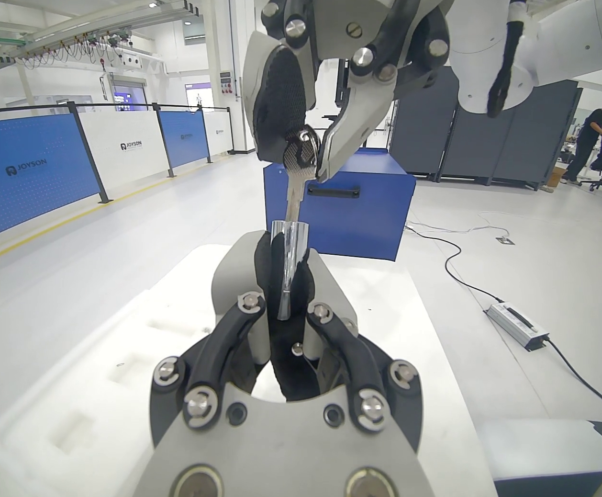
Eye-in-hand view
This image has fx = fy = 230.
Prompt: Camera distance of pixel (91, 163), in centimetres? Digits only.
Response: 258.0

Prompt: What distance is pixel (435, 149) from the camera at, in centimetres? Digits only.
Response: 372.6

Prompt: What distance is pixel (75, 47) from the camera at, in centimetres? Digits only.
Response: 392.7

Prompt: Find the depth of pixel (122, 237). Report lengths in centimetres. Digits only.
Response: 200.9

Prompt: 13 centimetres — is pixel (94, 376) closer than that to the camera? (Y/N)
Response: N

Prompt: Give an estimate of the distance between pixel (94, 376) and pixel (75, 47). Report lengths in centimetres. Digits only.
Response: 710.3

